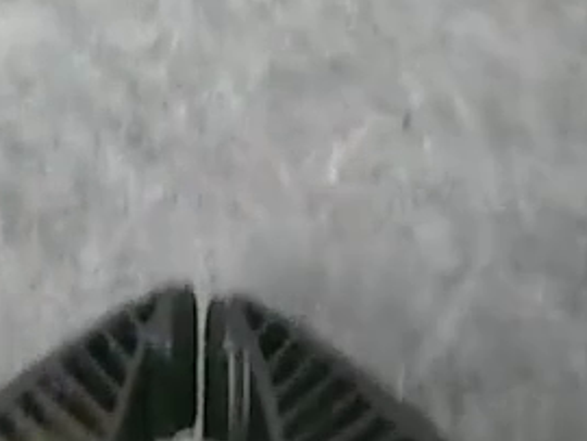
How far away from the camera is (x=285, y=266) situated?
0.170 metres

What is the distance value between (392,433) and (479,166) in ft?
0.286

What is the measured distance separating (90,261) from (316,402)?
68 mm

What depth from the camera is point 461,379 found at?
0.547 feet

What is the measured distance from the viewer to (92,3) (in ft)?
0.605

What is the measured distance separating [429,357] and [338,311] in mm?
17

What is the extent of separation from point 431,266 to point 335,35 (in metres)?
0.049

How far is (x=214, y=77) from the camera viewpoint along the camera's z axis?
18.2 cm

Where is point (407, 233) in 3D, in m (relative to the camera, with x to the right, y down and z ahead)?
(0.020, 0.002, 0.175)

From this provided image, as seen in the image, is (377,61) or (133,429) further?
(377,61)

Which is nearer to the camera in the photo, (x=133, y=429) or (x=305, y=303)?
(x=133, y=429)

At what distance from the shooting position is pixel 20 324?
0.530 feet

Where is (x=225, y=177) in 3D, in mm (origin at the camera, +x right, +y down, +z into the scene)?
(-12, -8, 175)

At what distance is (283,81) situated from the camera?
0.183 m

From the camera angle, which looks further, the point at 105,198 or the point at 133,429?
the point at 105,198

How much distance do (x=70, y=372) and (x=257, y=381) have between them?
2.2 centimetres

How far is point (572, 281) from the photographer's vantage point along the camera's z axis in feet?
0.575

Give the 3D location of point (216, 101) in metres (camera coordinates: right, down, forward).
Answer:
(-0.014, -0.022, 0.180)

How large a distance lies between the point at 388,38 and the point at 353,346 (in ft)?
0.202

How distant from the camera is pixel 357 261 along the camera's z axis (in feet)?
0.565

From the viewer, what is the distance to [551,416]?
0.166 meters
